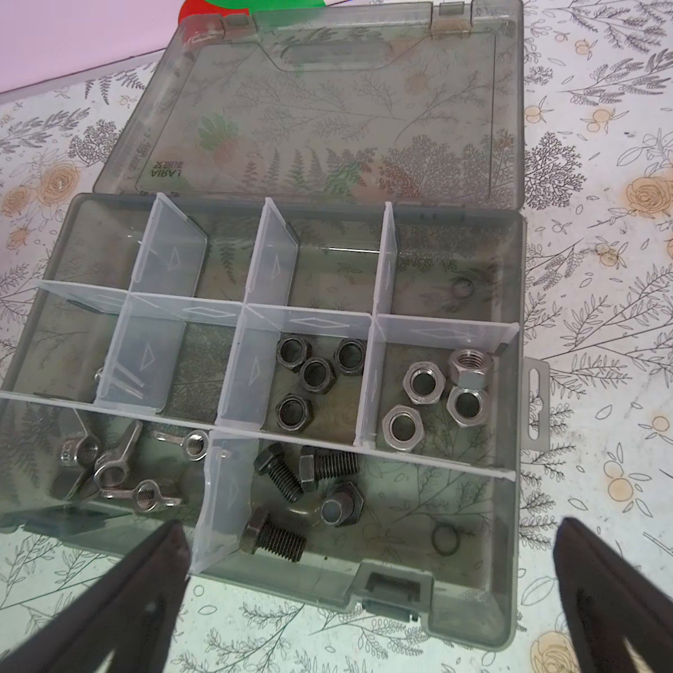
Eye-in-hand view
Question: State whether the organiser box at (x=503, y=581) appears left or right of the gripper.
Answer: Right, I think.

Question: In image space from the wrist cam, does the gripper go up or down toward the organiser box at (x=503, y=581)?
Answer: The gripper should go down.

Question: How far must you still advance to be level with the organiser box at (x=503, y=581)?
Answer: About 4.5 cm.

